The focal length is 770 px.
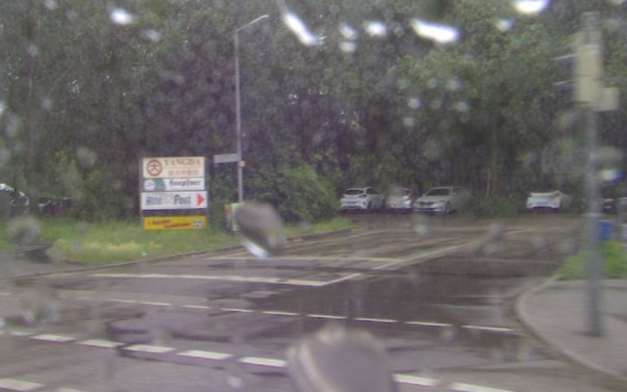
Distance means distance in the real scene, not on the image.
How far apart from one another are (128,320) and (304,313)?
233 cm

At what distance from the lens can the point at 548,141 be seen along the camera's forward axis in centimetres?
4549

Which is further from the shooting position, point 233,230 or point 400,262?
point 233,230

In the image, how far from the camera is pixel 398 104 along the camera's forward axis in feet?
146

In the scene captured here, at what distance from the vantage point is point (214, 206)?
2606 centimetres

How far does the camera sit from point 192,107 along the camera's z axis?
3442 cm

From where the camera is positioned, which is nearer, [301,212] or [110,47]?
[301,212]

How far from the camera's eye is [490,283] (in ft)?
44.8

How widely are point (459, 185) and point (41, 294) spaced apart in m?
43.0

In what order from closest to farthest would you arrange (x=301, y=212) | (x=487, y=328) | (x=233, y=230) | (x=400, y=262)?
(x=487, y=328) → (x=400, y=262) → (x=233, y=230) → (x=301, y=212)

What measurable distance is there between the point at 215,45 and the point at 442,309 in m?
23.4

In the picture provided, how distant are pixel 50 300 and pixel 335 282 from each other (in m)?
5.00

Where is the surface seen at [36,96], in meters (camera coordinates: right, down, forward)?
(-16.27, -5.65, 44.01)

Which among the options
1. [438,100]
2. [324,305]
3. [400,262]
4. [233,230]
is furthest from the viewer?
[438,100]

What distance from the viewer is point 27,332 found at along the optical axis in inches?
349

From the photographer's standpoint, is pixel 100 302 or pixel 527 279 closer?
pixel 100 302

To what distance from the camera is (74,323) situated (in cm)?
948

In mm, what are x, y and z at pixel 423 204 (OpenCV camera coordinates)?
(5913, 460, 42989)

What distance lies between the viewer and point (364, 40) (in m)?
41.6

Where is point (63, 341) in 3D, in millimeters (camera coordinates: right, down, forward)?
(-2769, 1543, 8296)

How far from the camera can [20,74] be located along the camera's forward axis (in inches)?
1566

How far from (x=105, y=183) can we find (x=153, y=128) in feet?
14.5

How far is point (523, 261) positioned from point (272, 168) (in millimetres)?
15758
